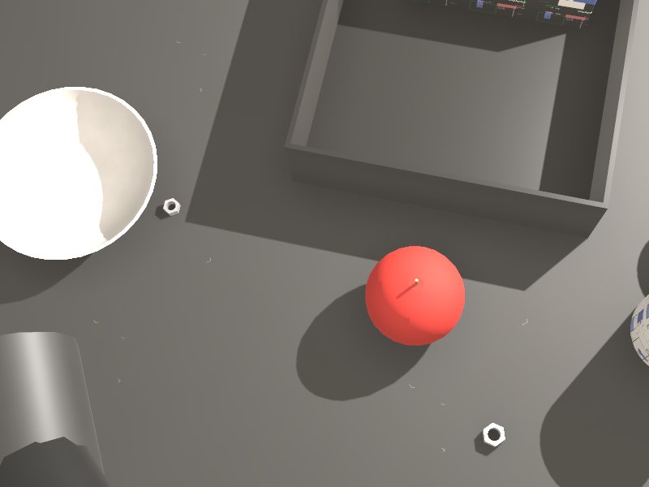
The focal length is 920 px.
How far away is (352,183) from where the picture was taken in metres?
0.80

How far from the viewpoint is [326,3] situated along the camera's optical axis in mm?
789

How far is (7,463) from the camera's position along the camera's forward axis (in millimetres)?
402

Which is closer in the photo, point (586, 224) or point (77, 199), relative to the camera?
point (586, 224)

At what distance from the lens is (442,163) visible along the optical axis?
0.81 m

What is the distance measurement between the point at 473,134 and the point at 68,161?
0.36m

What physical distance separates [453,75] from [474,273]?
0.19 metres

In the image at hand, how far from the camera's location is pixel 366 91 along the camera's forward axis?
0.84 m

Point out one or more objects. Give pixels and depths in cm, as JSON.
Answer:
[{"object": "nut", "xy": [498, 429], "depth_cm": 73.8}, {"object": "bowl", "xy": [72, 172], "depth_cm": 83.3}]

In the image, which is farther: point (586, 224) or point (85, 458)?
point (586, 224)

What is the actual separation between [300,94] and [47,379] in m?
0.40

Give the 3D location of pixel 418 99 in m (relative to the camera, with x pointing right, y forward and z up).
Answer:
(0.085, 0.836, 0.130)

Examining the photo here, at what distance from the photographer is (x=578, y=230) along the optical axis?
2.545 feet

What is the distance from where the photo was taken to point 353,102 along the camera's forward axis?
0.84 m

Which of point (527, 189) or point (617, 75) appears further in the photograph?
point (617, 75)

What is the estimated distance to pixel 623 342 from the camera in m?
0.76

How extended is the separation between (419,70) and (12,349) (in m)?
0.52

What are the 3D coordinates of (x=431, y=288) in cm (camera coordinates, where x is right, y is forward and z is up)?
(8.3, 71.0, -3.5)
